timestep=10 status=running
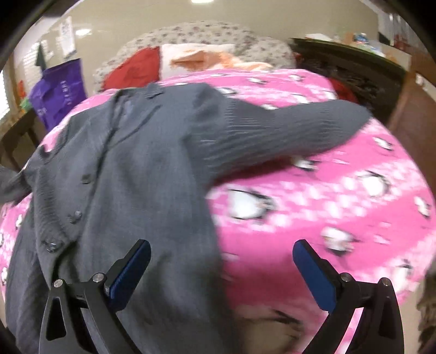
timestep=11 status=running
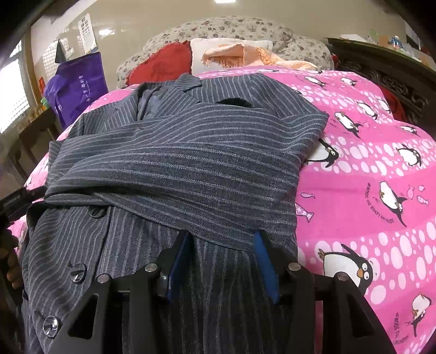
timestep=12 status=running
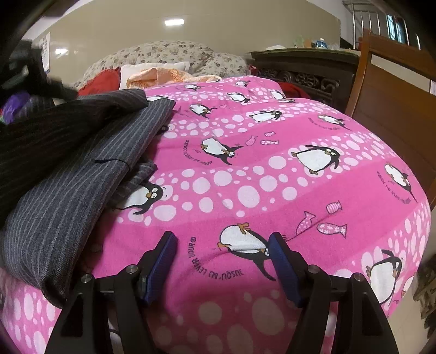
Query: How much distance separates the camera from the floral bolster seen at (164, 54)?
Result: 70.0cm.
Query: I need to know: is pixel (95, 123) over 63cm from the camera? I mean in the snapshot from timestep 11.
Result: No.
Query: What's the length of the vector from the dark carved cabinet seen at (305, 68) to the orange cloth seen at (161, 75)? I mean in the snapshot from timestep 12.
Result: 66.9cm.
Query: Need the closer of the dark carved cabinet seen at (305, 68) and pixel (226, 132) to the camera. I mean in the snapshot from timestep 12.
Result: Pixel (226, 132).
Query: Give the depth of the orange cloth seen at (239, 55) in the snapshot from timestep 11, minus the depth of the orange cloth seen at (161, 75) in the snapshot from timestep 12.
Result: -8.4cm.
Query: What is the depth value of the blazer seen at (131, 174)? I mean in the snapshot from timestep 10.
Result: 19.6cm.
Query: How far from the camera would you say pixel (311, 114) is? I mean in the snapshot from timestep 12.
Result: 22.7cm.
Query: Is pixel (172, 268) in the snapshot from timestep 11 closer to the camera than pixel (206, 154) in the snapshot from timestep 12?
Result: Yes.
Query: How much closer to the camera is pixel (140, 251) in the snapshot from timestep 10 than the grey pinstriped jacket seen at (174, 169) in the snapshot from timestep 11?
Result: 2.1cm.
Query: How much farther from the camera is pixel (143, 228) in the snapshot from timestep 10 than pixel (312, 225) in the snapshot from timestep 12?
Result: 4.7cm.
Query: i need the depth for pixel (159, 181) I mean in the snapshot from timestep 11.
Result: 11.4cm.
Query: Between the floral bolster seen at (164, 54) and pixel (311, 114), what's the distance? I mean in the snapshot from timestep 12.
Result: 95.4cm.
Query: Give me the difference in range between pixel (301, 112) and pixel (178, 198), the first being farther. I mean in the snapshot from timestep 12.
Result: 9.6cm.
